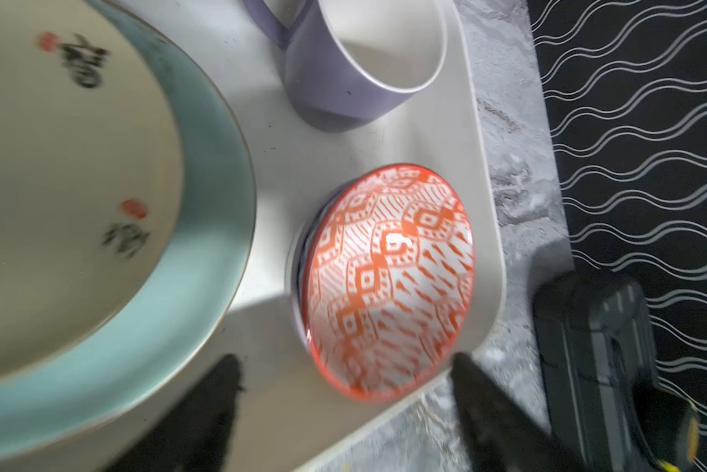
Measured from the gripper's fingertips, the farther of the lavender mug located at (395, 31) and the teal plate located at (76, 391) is the lavender mug.
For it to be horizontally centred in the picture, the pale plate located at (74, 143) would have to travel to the right.
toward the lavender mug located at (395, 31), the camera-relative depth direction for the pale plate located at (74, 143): farther
